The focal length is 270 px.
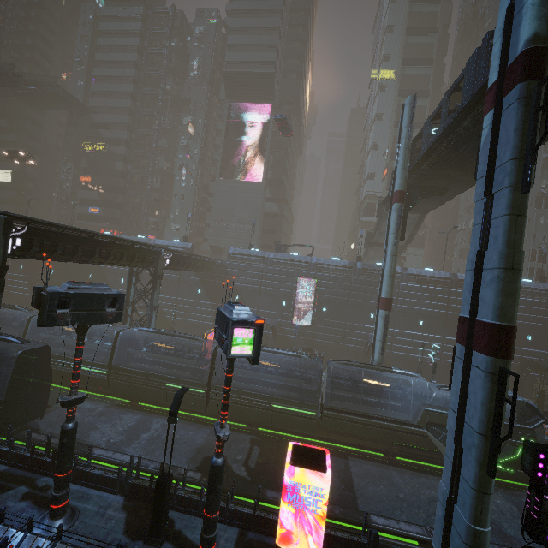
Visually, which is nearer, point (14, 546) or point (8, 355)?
point (14, 546)

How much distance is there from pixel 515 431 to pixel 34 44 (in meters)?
97.7

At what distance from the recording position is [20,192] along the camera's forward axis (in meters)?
59.2

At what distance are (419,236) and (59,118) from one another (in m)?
85.5

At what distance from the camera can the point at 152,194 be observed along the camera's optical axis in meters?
56.0

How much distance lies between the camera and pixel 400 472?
59.9 ft

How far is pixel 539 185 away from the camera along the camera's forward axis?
150 ft

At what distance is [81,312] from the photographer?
34.7 ft

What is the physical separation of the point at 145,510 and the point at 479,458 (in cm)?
1334

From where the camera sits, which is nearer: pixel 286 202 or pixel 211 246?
pixel 211 246

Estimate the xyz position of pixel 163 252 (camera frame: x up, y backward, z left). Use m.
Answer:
(2.12, -26.61, 10.69)

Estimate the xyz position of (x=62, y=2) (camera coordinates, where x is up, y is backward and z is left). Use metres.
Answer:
(61.32, -62.00, 47.95)

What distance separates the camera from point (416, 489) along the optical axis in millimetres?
16859

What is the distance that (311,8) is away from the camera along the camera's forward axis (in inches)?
2094

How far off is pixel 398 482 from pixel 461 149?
2130 centimetres

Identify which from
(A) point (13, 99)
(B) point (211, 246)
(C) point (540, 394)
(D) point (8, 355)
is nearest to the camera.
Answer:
(D) point (8, 355)

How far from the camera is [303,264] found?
37.5 metres

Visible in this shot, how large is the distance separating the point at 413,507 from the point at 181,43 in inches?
2961

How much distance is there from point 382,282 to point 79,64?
239 feet

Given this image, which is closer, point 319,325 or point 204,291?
point 319,325

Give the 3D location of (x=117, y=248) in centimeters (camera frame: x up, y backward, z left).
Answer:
(183, -1981, 1130)

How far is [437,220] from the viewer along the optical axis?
68.9m

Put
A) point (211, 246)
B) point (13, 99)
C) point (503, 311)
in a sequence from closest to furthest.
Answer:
point (503, 311) → point (211, 246) → point (13, 99)
